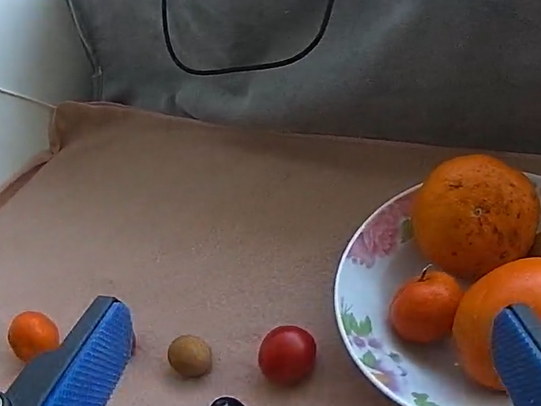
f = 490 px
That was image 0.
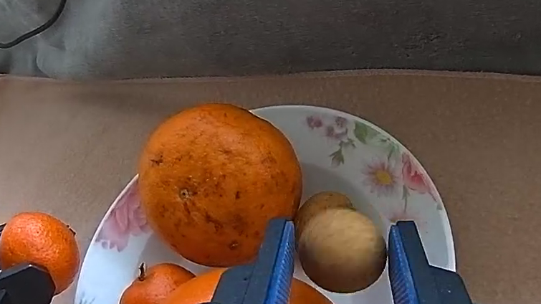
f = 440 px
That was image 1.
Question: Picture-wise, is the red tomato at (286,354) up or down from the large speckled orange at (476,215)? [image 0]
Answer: down

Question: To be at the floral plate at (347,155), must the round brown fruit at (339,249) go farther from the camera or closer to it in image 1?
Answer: farther

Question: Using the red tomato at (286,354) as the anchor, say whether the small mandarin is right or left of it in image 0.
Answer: right

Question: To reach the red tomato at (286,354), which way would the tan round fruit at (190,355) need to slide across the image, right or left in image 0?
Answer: right

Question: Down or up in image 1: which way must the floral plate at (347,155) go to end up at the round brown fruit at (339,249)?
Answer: down

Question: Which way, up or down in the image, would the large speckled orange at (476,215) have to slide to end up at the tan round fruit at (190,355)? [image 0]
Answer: down

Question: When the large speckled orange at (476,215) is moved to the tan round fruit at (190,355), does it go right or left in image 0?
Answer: left

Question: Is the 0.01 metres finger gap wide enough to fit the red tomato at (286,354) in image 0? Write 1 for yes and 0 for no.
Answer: 0

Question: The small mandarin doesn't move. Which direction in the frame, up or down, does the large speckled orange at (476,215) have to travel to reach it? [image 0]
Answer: down

